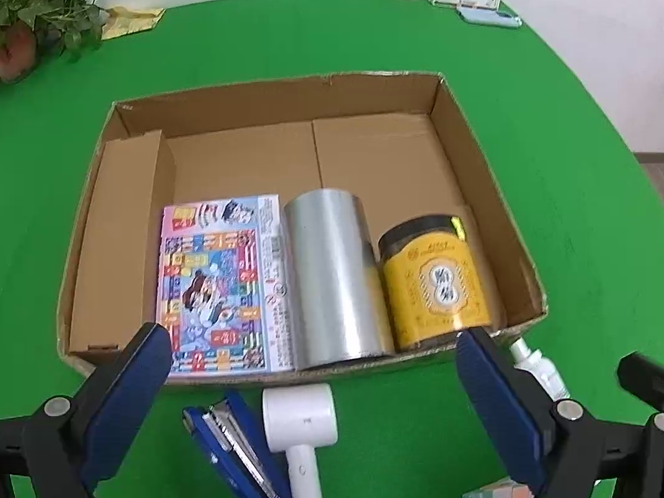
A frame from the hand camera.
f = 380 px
<question>Told to pick the object farther left in the photo, which should the robot choose: the silver cylinder seen at [334, 279] or the colourful booklet?</question>
<answer>the colourful booklet</answer>
<question>If the yellow jar is handed over to where the white hair dryer sits, which way does it travel in the image, left or right?</question>
<answer>left</answer>
<question>Which way, left or right, should the robot turn its wrist to bring the yellow jar to the middle of the picture?</question>
<answer>right</answer>
<question>To line the colourful booklet up horizontally with the silver cylinder seen at [334, 279] in the image, which way should it not slide, left or right?</question>
<answer>left</answer>
